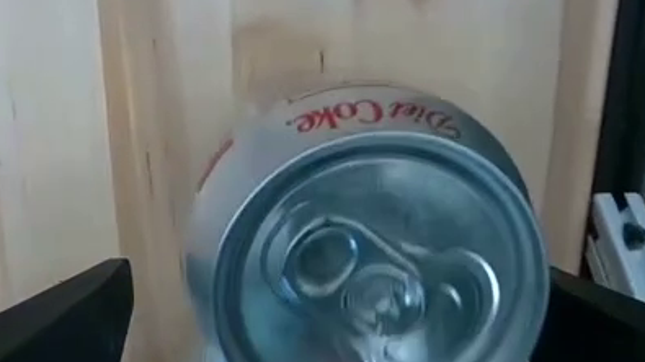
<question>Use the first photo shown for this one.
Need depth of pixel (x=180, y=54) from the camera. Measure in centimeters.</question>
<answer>18.8 cm</answer>
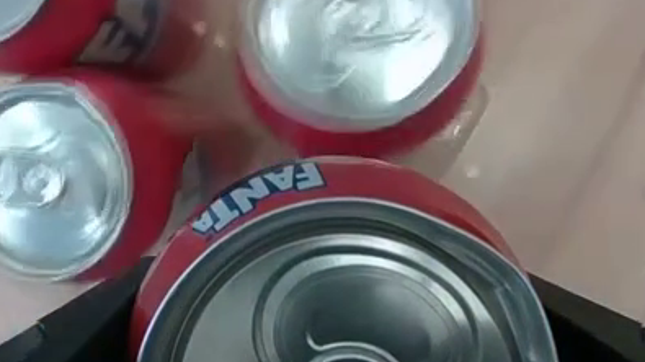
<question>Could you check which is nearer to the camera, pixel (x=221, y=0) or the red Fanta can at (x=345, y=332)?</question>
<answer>the red Fanta can at (x=345, y=332)</answer>
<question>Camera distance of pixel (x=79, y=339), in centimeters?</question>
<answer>6.7 cm</answer>
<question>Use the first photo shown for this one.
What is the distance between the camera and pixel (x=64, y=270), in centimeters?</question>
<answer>20.1 cm</answer>
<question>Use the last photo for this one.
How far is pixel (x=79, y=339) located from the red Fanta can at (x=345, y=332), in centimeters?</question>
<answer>3.6 cm</answer>
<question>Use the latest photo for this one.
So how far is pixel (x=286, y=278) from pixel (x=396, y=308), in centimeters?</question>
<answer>1.5 cm</answer>
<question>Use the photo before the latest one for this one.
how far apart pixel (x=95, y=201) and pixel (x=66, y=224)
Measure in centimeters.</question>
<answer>1.5 cm</answer>
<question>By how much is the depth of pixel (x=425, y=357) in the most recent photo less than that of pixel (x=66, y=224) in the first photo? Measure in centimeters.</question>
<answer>12.4 cm</answer>
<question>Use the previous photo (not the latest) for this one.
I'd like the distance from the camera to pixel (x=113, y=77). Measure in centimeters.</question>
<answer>18.6 cm</answer>
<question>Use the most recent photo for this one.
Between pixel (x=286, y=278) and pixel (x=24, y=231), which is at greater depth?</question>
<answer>pixel (x=24, y=231)</answer>
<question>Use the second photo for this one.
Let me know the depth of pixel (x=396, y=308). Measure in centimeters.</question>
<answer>7.2 cm</answer>
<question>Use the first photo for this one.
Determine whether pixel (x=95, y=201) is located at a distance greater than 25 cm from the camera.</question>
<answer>no</answer>
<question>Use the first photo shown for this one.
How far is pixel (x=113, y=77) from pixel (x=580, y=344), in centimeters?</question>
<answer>16.6 cm</answer>
